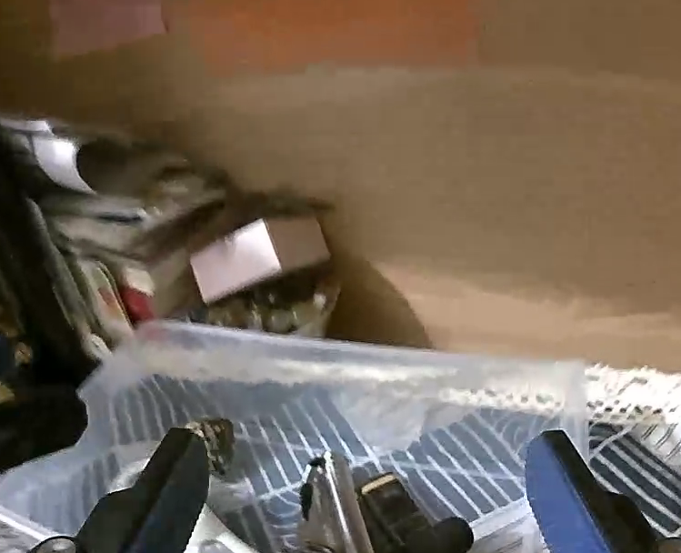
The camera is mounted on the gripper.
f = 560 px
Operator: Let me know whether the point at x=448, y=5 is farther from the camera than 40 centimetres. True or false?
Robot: false
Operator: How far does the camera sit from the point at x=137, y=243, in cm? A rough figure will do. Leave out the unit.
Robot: 35
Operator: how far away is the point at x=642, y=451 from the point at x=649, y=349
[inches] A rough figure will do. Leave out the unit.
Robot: 3
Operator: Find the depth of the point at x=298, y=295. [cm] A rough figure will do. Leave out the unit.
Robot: 39
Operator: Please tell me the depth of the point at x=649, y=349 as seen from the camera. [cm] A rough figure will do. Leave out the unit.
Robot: 34
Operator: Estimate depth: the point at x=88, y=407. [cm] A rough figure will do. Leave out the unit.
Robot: 28
